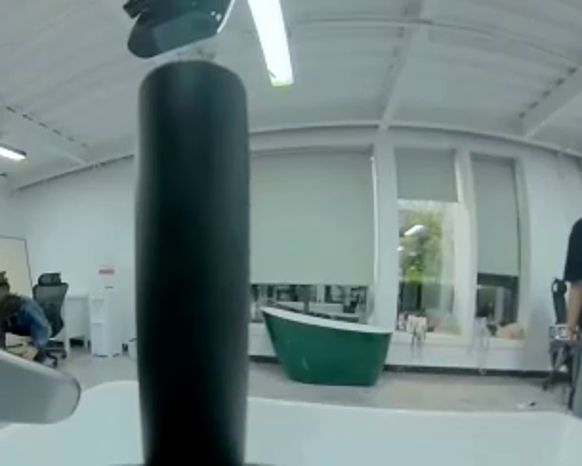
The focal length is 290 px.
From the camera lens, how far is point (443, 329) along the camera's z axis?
3.19m

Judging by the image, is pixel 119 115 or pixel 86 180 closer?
pixel 119 115

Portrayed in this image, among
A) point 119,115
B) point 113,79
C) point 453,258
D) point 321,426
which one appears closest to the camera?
point 321,426

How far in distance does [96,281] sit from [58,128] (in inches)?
74.87

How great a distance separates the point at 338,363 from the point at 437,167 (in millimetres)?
2494

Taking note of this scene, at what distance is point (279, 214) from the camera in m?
3.42

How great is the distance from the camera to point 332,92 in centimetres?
304.0

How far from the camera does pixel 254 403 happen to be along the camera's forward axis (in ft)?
2.08

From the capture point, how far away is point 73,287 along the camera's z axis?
122.86 inches

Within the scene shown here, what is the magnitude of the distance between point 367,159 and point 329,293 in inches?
62.53

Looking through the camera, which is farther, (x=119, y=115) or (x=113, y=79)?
(x=119, y=115)

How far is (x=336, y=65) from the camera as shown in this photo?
265.1 cm

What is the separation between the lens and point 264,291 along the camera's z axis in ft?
10.79

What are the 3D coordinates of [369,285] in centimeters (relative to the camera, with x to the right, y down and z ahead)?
(89.2, 55.9, 330.9)

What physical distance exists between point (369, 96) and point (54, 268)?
14.652 feet

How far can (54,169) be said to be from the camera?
10.638 feet

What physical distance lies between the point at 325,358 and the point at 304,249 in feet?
4.40

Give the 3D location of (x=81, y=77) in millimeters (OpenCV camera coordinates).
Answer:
(-1699, -1522, 2101)

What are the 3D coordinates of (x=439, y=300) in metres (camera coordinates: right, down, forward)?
(1.731, 0.684, 3.264)

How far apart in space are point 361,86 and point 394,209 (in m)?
1.28

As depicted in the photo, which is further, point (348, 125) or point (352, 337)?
point (348, 125)

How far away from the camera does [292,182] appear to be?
3.47m

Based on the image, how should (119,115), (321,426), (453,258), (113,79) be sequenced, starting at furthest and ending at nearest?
1. (453,258)
2. (119,115)
3. (113,79)
4. (321,426)
